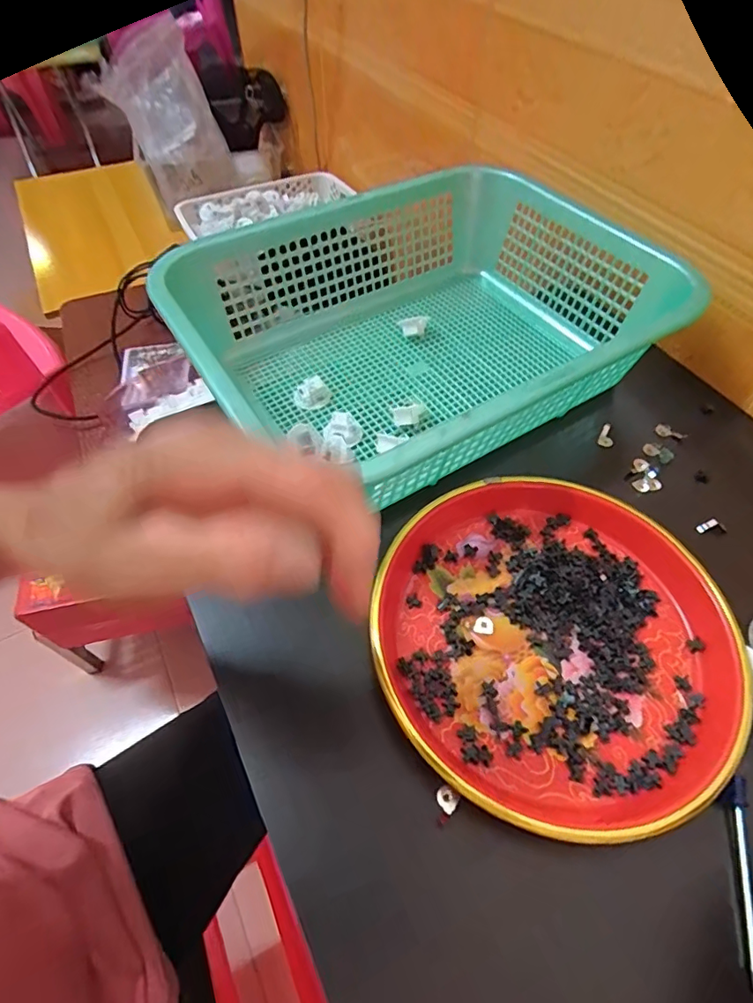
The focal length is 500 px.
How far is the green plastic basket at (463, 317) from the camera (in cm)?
43.1
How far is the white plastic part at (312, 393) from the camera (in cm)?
44.0
